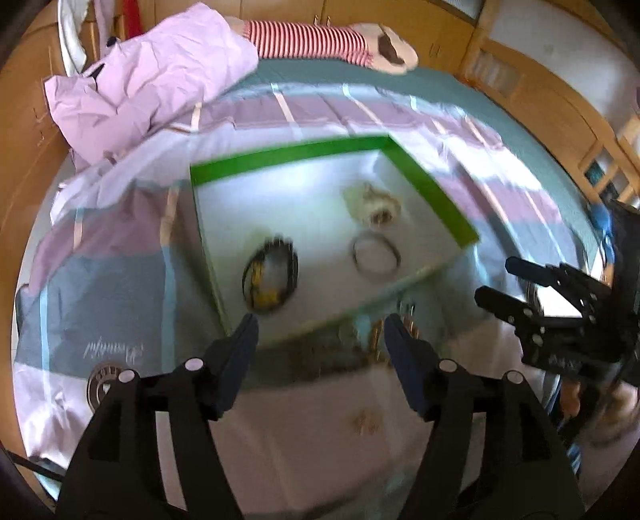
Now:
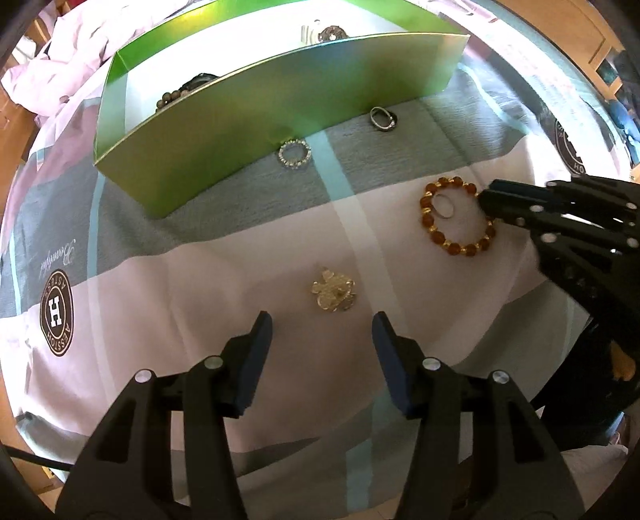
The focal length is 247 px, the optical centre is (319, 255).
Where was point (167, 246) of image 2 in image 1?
[253, 386]
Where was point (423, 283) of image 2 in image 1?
[415, 418]
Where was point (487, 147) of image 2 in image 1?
[471, 319]
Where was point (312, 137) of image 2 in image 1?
[360, 318]
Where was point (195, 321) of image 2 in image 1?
[276, 437]
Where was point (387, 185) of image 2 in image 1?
hidden
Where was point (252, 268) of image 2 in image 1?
[318, 409]
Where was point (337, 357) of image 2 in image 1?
[364, 457]
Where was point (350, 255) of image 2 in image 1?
[376, 403]
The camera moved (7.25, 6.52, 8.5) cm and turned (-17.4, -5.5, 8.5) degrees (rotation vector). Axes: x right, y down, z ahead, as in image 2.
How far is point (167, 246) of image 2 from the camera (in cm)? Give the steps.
In image 1: (253, 386)
Lens distortion: too large to triangulate
Depth: about 13.7 cm
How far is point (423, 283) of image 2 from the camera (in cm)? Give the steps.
In image 1: (415, 418)
Lens distortion: too large to triangulate
Depth: about 13.3 cm
